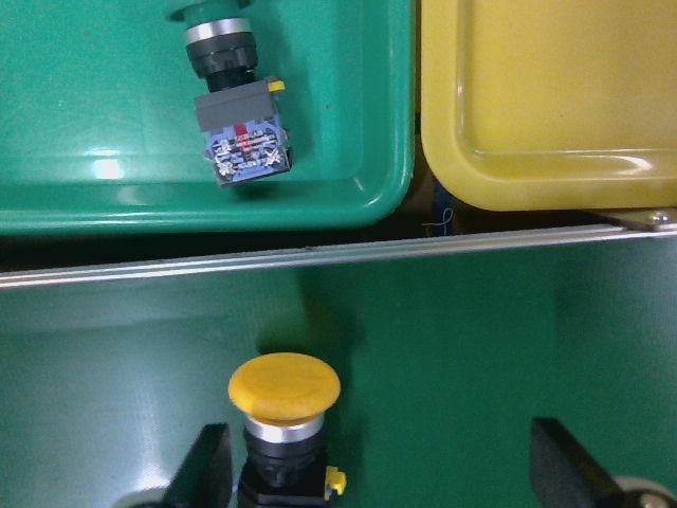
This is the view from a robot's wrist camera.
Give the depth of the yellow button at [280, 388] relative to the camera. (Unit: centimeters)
That's 16.7cm.
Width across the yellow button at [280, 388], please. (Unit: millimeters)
Roughly 36mm.
